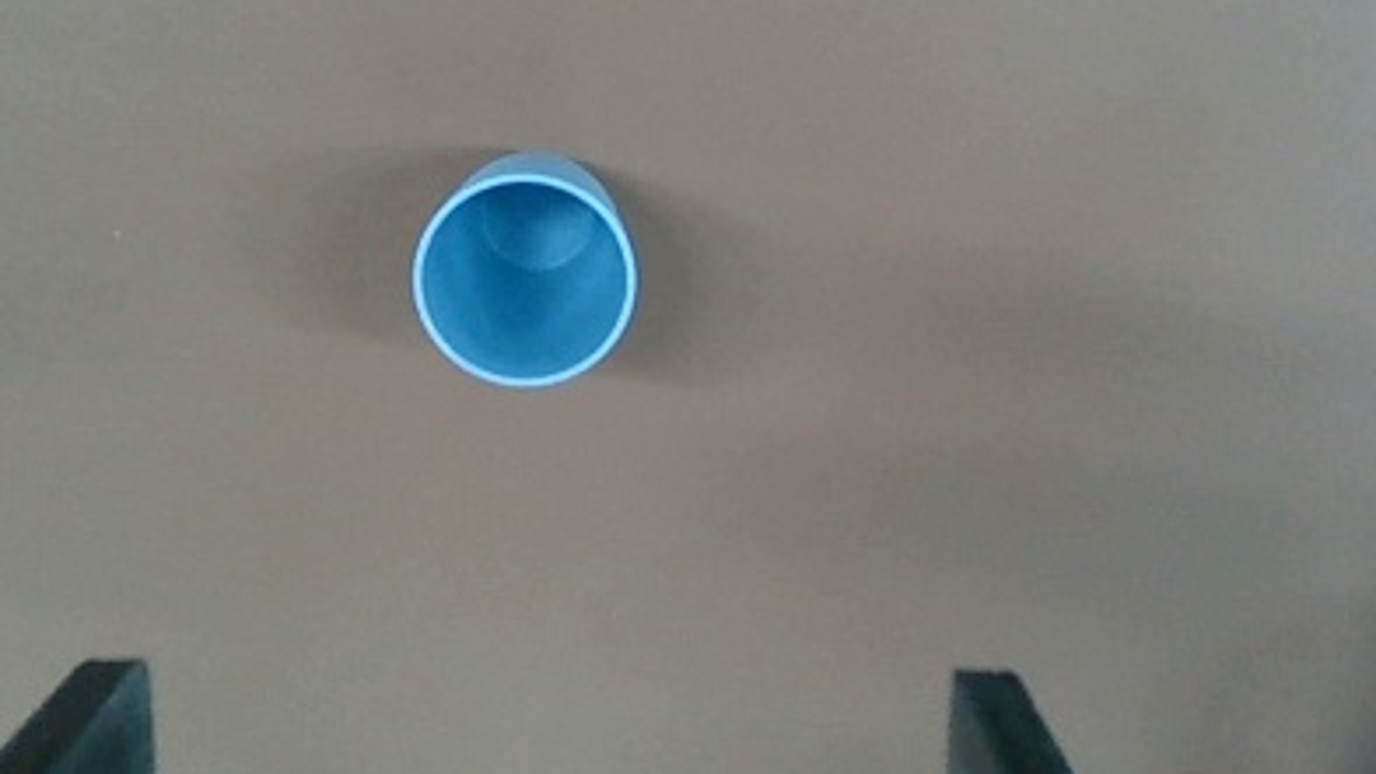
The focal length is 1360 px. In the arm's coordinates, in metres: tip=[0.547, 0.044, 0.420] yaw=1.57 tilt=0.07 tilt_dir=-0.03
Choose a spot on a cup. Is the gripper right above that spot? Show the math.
Cup: pixel (523, 274)
Going straight down, the gripper lands at: (616, 194)
Error right in the picture ≈ -0.042 m
Error up in the picture ≈ -0.047 m
Picture right, in the arm's axes = (cos(yaw), sin(yaw)) = (cos(1.57), sin(1.57)) = (0.001, 1.000)
Picture up, in the arm's axes = (-sin(yaw), cos(yaw)) = (-1.000, 0.001)
Move = error right × picture right + error up × picture up = -0.042 × (0.001, 1.000) + (-0.047) × (-1.000, 0.001) = (0.047, -0.042) m
Goal = tip + move = (0.547, 0.044) + (0.047, -0.042) = (0.594, 0.002) m
Length of the move = √(0.047² + (-0.042)²) = 0.063 m
Lined up (within 0.02 m)? 0.063 ≥ 0.02, so no
